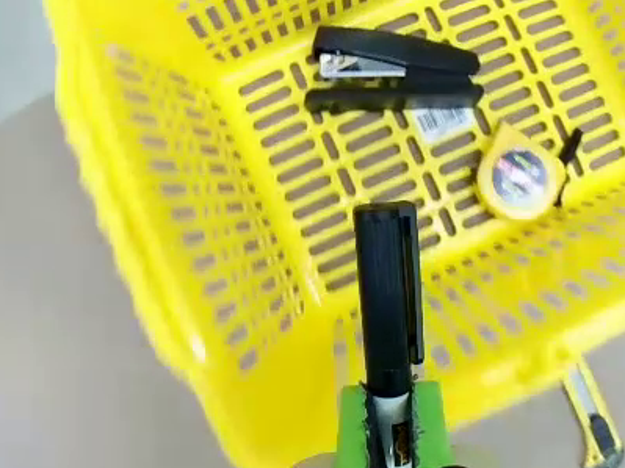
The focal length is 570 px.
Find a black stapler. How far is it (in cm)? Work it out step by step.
Pixel: (420, 72)
Edge pixels: (320, 69), (478, 69)
Apparent span = 478 - 320 = 158 px
True span ≈ 10.6 cm
Depth = focal length × true span / apparent span = 570 × 10.6 / 158 = 38.2 cm
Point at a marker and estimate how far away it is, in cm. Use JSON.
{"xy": [384, 227], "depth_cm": 12.9}
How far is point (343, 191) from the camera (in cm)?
39.5
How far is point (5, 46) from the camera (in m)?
1.253
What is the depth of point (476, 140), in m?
0.394
